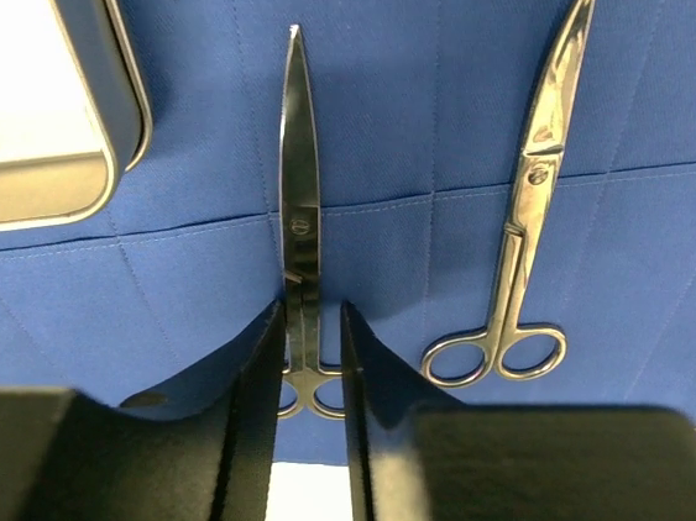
Q1. camera to point (649, 222) distance pls
No need to be exact. Reply in plain English.
A1. The estimated depth of point (649, 222) from the camera is 14 cm.

Q2. How far is the steel tray near (123, 103) to point (382, 114)? No need to be exact. Reply in plain English.
A2. The Euclidean distance from the steel tray near (123, 103) to point (382, 114) measures 6 cm.

Q3. Determine the distance from point (680, 314) to point (302, 395). No need to be exact. Reply in plain English.
A3. The Euclidean distance from point (680, 314) to point (302, 395) measures 14 cm.

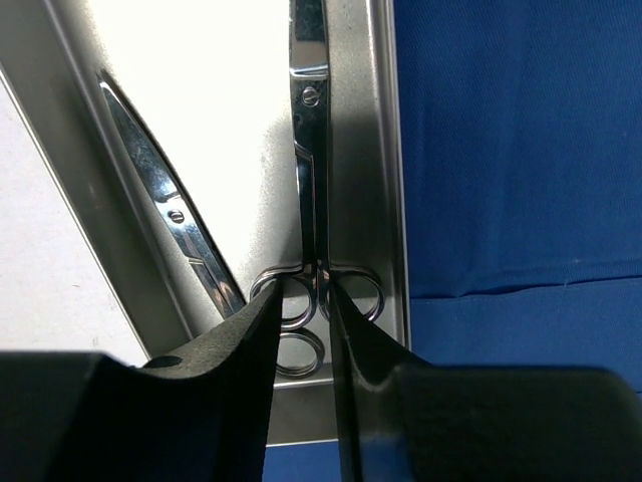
Q4. camera to the straight scissors near (309, 151) distance pls
No need to be exact. Reply in plain English.
A4. The estimated depth of the straight scissors near (309, 151) from the camera is 12 cm.

Q5. How far is the diagonal scissors near (173, 211) to point (118, 466)? No need to be exact. Reply in plain English.
A5. The Euclidean distance from the diagonal scissors near (173, 211) to point (118, 466) measures 10 cm.

Q6. Determine the distance from point (428, 142) to the straight scissors near (309, 151). No need to be exact. Reply in plain English.
A6. The Euclidean distance from point (428, 142) to the straight scissors near (309, 151) measures 4 cm.

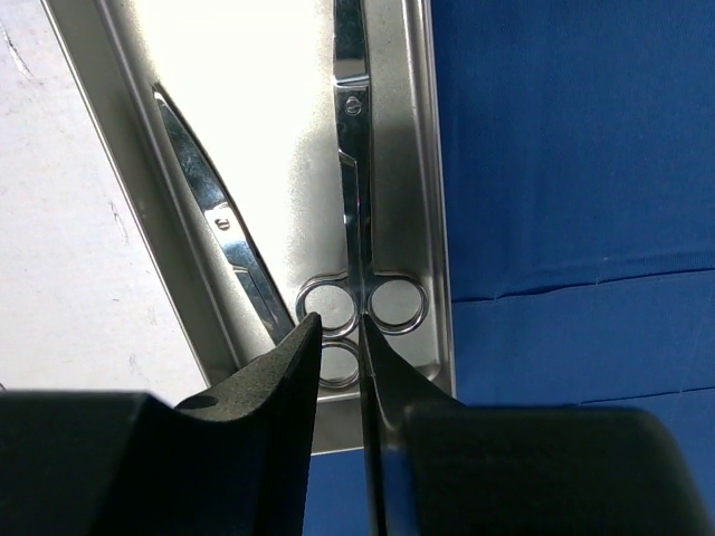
Q7. camera to the slanted scissors near (218, 218) distance pls
No need to be exact. Reply in plain English.
A7. The estimated depth of the slanted scissors near (218, 218) from the camera is 15 cm.

Q8. How far is the straight scissors near (354, 168) to the royal-blue cloth near (559, 168)? No need to be exact. Reply in plain English.
A8. The Euclidean distance from the straight scissors near (354, 168) to the royal-blue cloth near (559, 168) measures 7 cm.

Q9. Determine the distance from point (250, 269) to the small steel tray near (279, 123). No need to be exact. Reply in plain English.
A9. The Euclidean distance from point (250, 269) to the small steel tray near (279, 123) measures 5 cm.

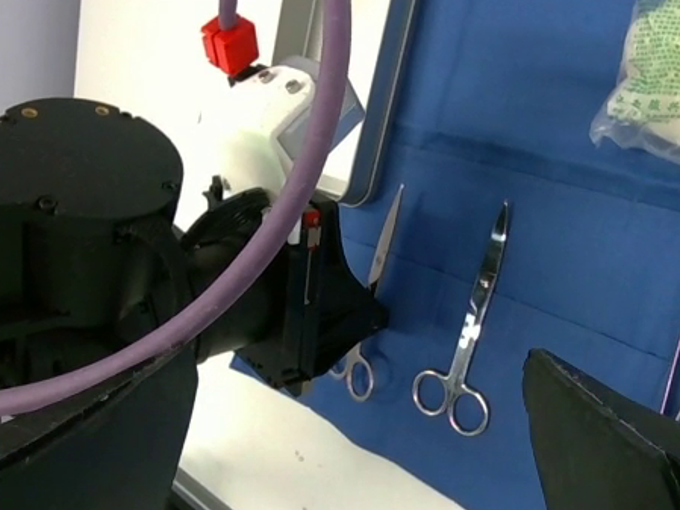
Q10. camera to point (118, 300) distance pls
No need to be exact. Reply in plain English.
A10. The estimated depth of point (118, 300) from the camera is 21 cm.

Q11. How far is point (571, 77) to point (621, 324)? No need to be exact. Reply in plain English.
A11. The Euclidean distance from point (571, 77) to point (621, 324) measures 13 cm.

Q12. Determine the distance from point (665, 238) to point (442, 24). No need to be exact. Reply in plain English.
A12. The Euclidean distance from point (665, 238) to point (442, 24) measures 17 cm.

